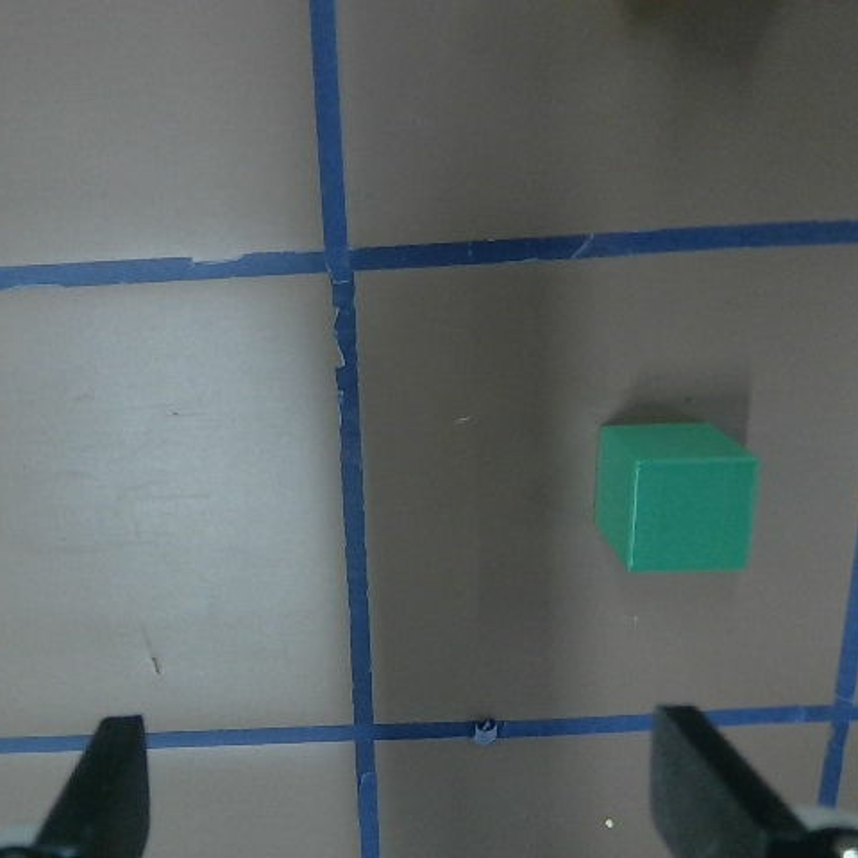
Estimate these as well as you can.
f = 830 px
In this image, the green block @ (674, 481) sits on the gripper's right.
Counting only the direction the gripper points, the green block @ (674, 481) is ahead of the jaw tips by 17.3 cm.
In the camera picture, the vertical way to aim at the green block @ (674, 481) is up.
